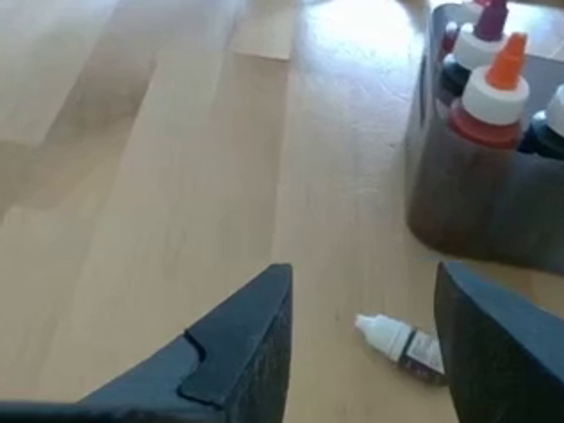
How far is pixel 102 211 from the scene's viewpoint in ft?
1.02

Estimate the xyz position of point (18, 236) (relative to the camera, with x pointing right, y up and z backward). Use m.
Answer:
(-0.131, -0.012, -0.291)

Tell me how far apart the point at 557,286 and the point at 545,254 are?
0.02 metres

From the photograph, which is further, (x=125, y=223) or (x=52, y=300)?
(x=125, y=223)

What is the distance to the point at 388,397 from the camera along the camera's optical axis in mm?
256

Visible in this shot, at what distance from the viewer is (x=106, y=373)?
0.811 ft

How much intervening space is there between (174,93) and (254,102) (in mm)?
54

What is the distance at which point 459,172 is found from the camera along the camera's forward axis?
27.7cm

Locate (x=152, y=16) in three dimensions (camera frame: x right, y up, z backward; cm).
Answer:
(-10.1, 15.2, -44.9)

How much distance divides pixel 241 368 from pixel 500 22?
0.27m

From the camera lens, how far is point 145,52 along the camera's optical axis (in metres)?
0.42

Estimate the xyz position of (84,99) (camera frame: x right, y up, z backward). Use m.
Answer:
(-0.127, 0.073, -0.373)

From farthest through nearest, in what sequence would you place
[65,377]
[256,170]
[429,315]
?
[256,170], [429,315], [65,377]

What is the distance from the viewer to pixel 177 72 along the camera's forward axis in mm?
406

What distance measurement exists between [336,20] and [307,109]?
130 millimetres

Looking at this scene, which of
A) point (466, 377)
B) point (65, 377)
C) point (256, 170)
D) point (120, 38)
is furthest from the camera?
point (120, 38)

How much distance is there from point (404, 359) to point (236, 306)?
7.64 inches

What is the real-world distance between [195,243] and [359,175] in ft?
0.37

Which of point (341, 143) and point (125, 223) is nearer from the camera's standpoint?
point (125, 223)

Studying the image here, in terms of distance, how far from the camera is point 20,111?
35.7 centimetres

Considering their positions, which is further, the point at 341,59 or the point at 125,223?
the point at 341,59

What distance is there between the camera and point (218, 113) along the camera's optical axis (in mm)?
381

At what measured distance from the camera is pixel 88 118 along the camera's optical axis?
14.18 inches
